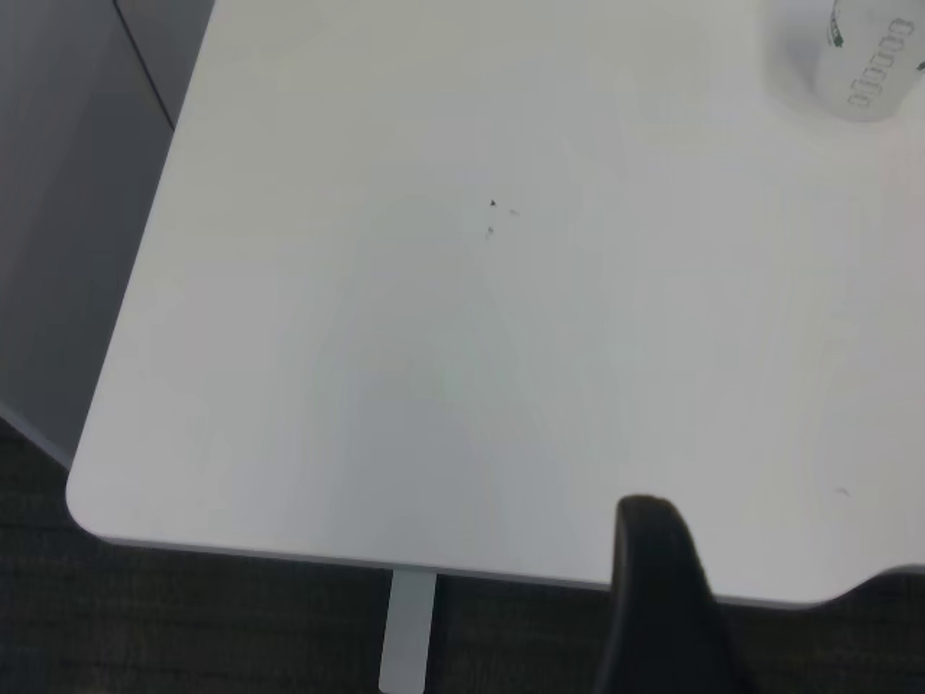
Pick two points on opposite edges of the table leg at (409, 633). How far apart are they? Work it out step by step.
True size ≈ 6.6 cm
Edges: (387, 631), (430, 635)
Size in the image = √((430 - 387)² + (635 - 631)²) = 43 px
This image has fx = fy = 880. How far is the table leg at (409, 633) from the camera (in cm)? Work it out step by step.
Distance = focal length · true size / size in the image = 880 · 6.6 / 43 = 135.1 cm
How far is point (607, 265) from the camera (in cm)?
55.9
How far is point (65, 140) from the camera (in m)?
0.927
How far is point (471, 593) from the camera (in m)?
1.399
